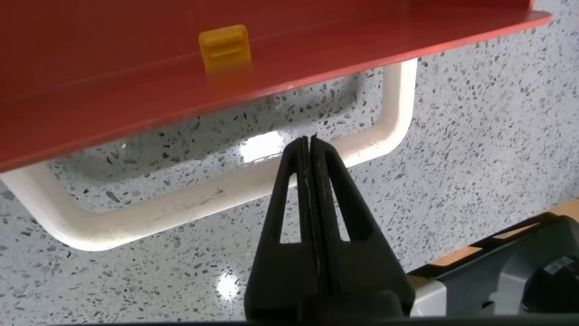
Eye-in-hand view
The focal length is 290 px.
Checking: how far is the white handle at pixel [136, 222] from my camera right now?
13.5 centimetres
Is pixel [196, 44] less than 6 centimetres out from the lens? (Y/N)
N
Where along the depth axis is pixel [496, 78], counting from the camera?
18.4 centimetres
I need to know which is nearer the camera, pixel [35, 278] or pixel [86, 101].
pixel [86, 101]
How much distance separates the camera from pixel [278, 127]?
15.0 centimetres
